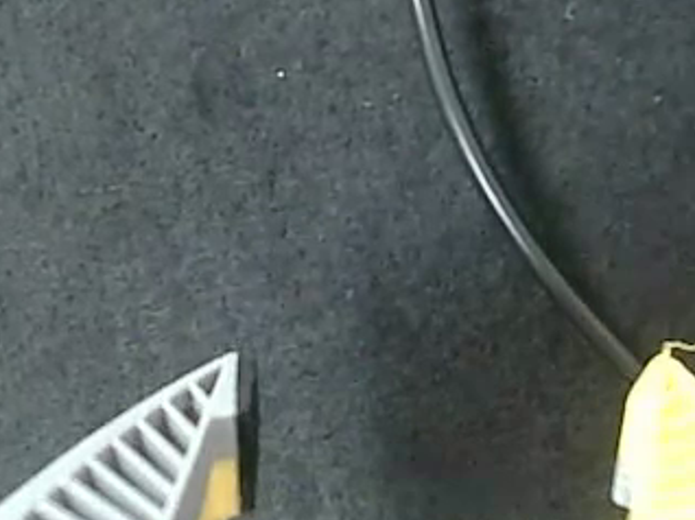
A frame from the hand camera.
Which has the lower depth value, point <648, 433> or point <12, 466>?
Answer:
point <648, 433>
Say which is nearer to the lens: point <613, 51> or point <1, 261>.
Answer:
point <613, 51>
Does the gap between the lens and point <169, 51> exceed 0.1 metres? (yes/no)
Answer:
yes
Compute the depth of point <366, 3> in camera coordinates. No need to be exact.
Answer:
0.15 metres
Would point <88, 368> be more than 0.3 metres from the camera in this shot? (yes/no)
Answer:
no
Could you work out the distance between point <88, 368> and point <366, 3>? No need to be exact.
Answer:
0.07 metres
